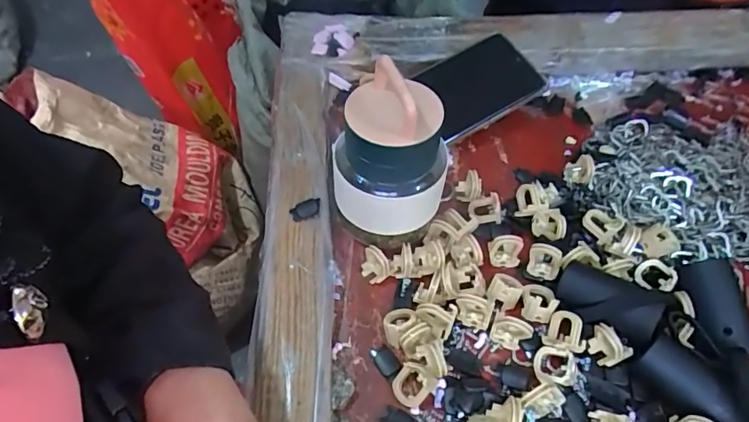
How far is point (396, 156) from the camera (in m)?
0.285
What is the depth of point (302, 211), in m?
0.356
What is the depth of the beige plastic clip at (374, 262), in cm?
34.2
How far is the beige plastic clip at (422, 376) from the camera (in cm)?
29.7
